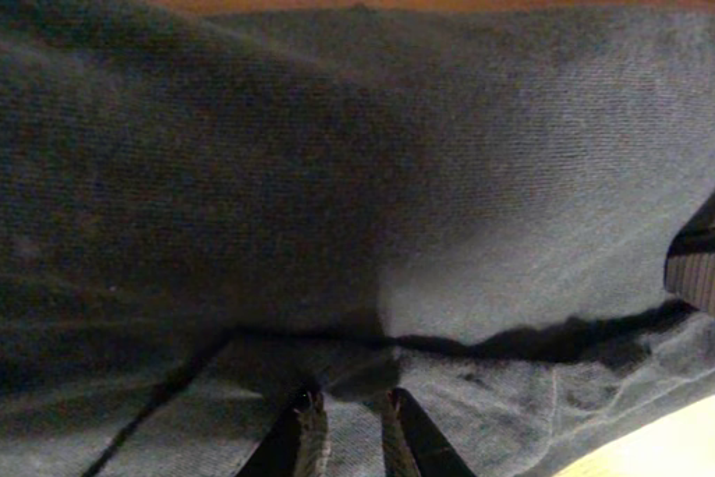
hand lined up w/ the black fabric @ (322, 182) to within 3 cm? no
